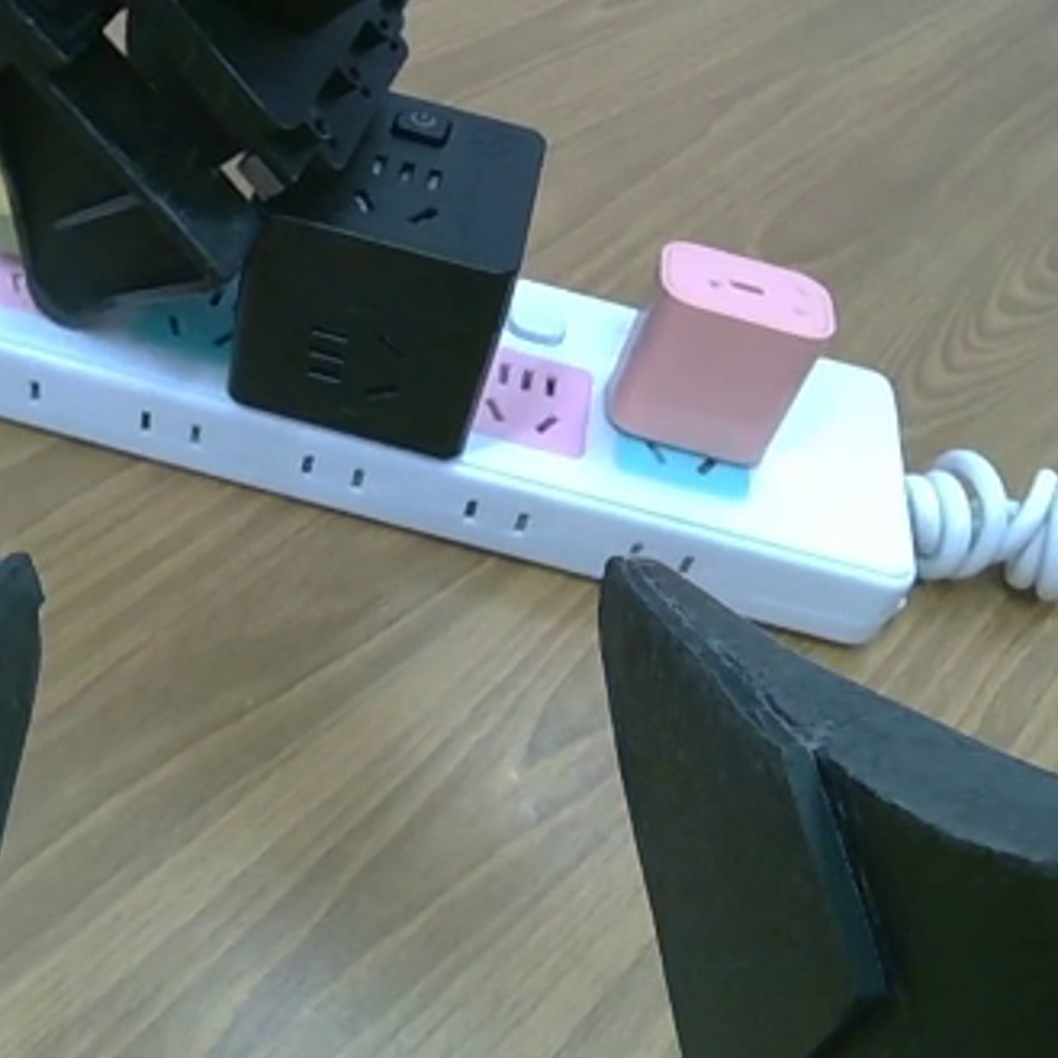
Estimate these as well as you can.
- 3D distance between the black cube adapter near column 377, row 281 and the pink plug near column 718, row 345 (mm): 84
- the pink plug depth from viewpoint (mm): 293
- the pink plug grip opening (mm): 40
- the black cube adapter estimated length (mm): 79
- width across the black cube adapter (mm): 56
